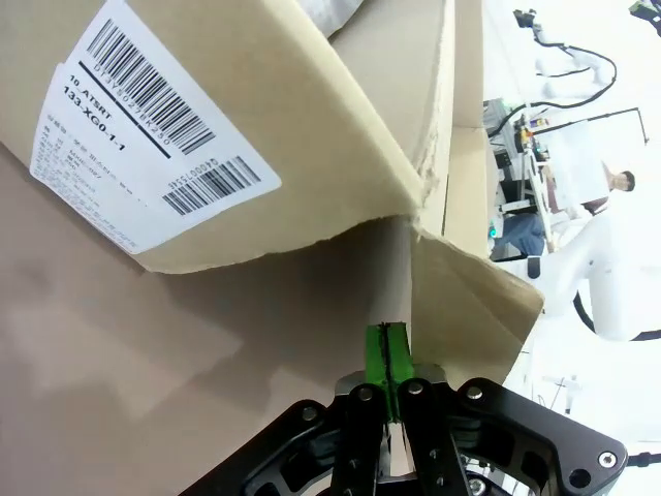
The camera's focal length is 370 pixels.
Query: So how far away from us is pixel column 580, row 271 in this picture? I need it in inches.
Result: About 23 inches.
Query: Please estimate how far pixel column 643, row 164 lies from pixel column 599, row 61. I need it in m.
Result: About 0.79 meters.
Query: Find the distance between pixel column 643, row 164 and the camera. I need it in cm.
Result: About 189 centimeters.
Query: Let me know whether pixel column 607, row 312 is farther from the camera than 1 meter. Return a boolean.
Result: False
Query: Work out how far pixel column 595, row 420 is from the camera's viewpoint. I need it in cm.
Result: About 75 centimeters.
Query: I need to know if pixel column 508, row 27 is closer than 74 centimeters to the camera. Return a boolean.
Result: False
